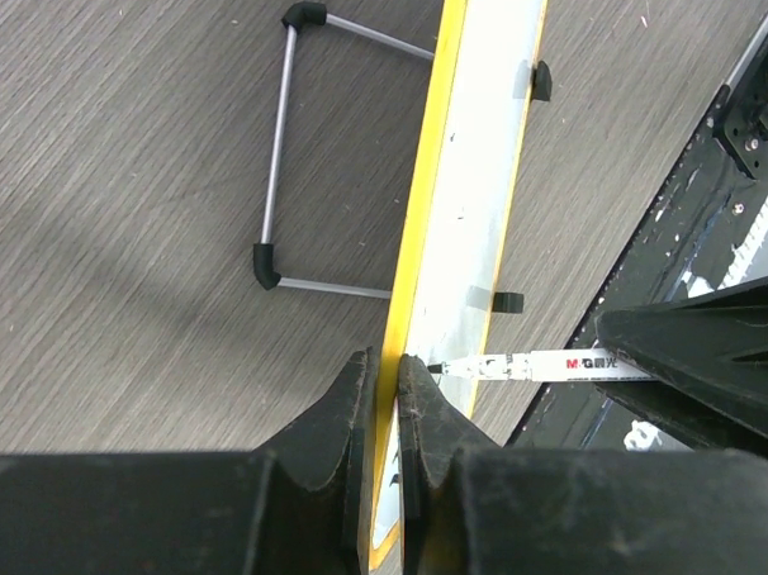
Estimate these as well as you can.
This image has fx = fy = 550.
(1) If this image were mirrored top-to-bottom, would the marker at (588, 364) then be to the right or left of the thin grey rod at (354, 28)?
Solution: right
(2) Looking from the camera, where would a wedge on the marker at (588, 364) stop it from drifting sideways into the thin grey rod at (354, 28), right or left?
Solution: left
(3) Would the thin grey rod at (354, 28) need a longer hook than the marker at (588, 364) to pull it in to the camera?
Solution: yes
(4) Sweeping a ruler's edge bottom-to-top across the picture, which object does it meet first, the thin grey rod at (354, 28) or the marker at (588, 364)?
Solution: the marker
